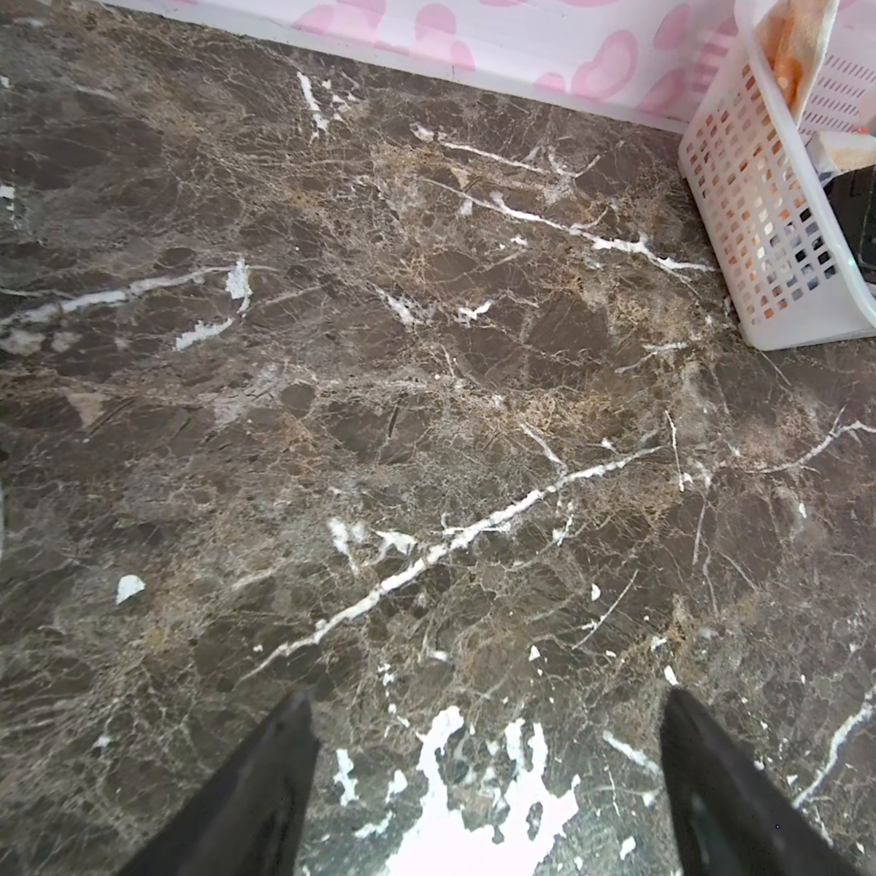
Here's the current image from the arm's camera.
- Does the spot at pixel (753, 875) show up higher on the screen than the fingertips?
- No.
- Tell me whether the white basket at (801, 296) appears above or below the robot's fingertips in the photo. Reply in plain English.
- In the photo, the white basket at (801, 296) is above the robot's fingertips.
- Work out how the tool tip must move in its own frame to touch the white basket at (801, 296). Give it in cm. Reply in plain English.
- Estimate: 23.5 centimeters right, 1.4 centimeters up and 29.5 centimeters forward.
